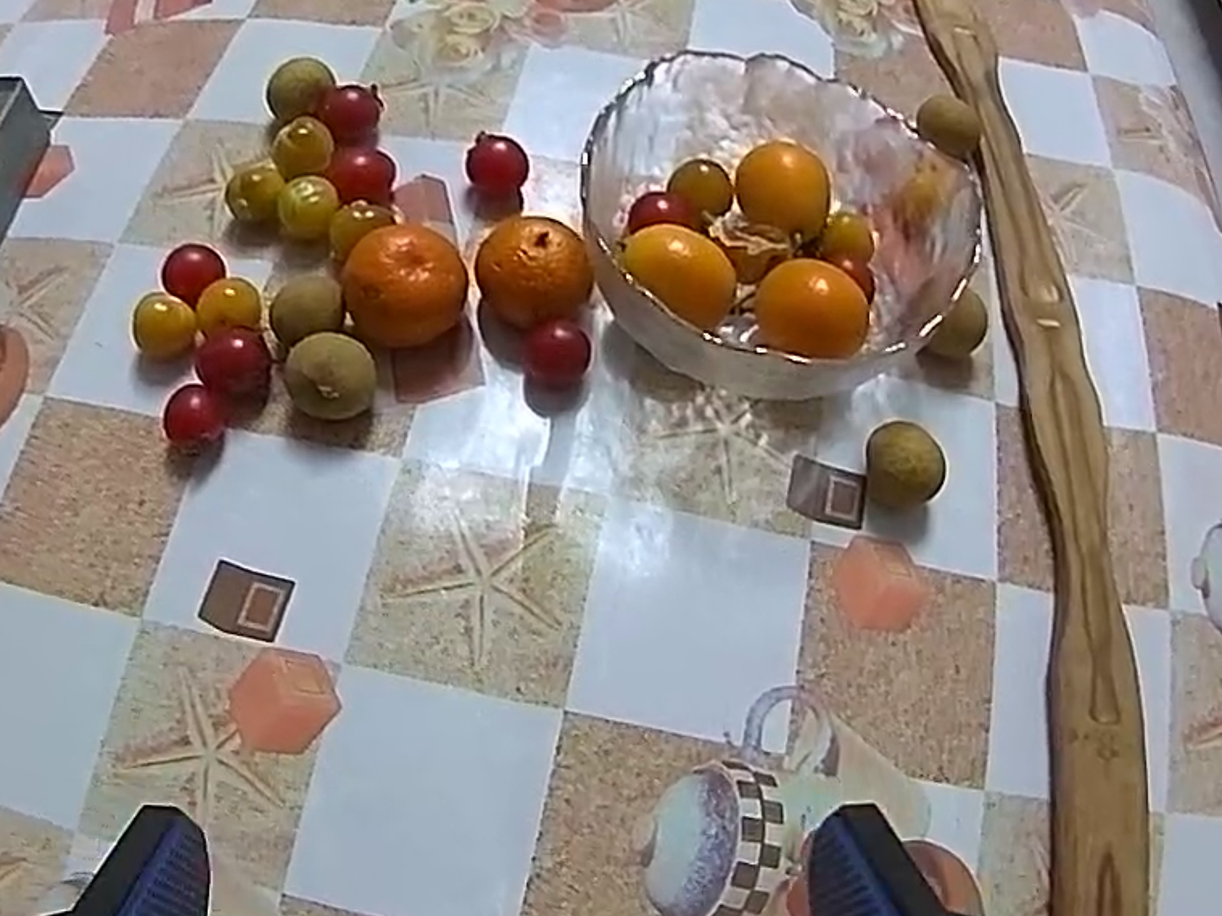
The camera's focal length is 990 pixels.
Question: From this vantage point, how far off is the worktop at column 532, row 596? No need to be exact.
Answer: 29 centimetres

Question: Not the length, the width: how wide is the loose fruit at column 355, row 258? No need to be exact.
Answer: 4 centimetres

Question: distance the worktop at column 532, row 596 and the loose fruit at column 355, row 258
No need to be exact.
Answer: 12 centimetres

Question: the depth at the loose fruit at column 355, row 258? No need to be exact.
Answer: 30 centimetres

